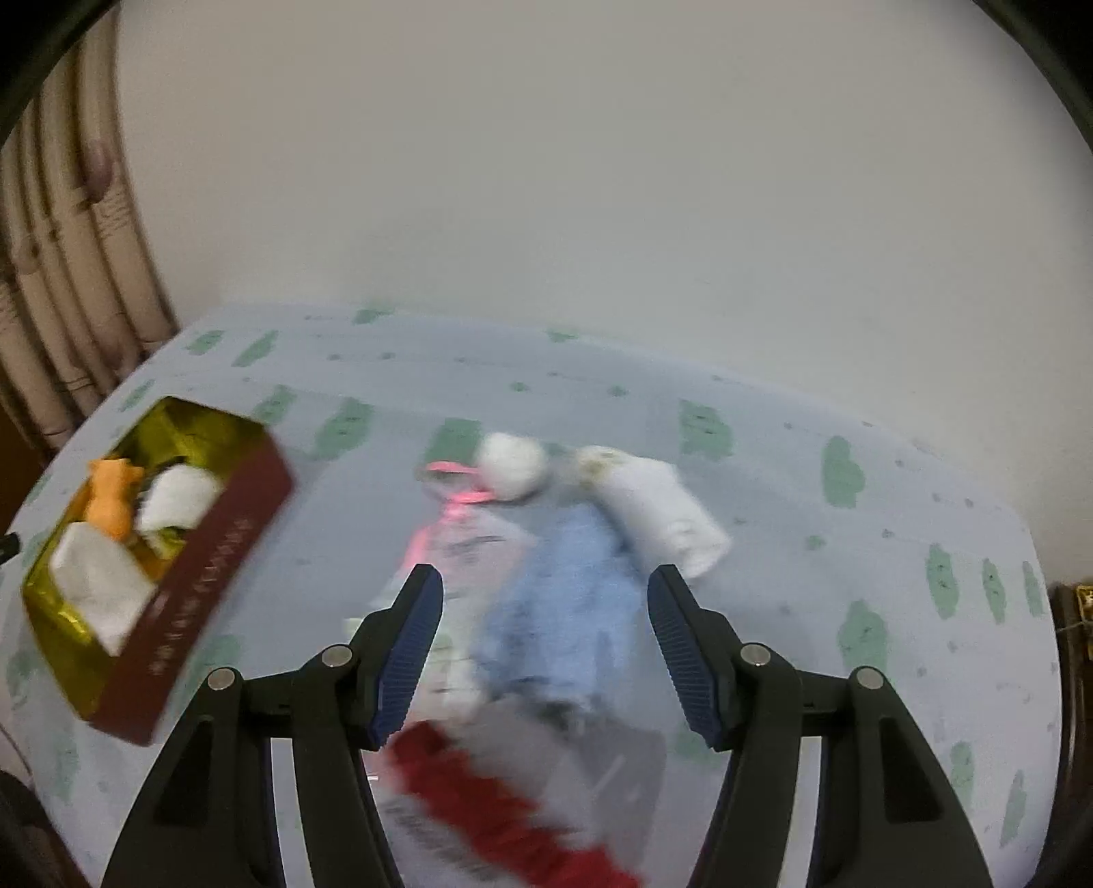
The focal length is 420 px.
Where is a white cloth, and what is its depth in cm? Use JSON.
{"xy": [666, 525], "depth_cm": 16.8}
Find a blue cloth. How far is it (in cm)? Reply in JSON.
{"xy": [555, 639], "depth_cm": 14.9}
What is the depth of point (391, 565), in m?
0.215
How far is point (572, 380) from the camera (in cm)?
32.2
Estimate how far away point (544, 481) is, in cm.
25.7
